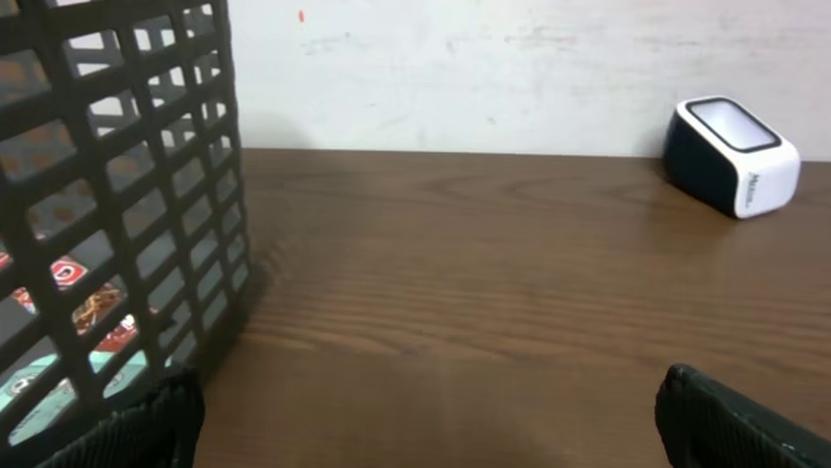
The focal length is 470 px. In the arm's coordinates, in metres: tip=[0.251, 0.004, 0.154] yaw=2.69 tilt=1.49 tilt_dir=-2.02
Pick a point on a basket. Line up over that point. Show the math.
Basket: pixel (103, 193)
Spot straight below the gripper: below the image
Error right in the image ≈ -0.128 m
Error up in the image ≈ 0.100 m
Image right, in the arm's axes = (cos(yaw), sin(yaw)) = (cos(2.69), sin(2.69)) = (-0.900, 0.436)
Image up, in the arm's axes = (-sin(yaw), cos(yaw)) = (-0.436, -0.900)
Move = error right × image right + error up × image up = -0.128 × (-0.900, 0.436) + 0.100 × (-0.436, -0.900) = (0.072, -0.146) m
Goal = tip + move = (0.251, 0.004) + (0.072, -0.146) = (0.323, -0.142) m
Length of the move = √(0.072² + (-0.146)²) = 0.163 m
Lined up before the move (within 0.02 m)? 0.163 ≥ 0.02, so no
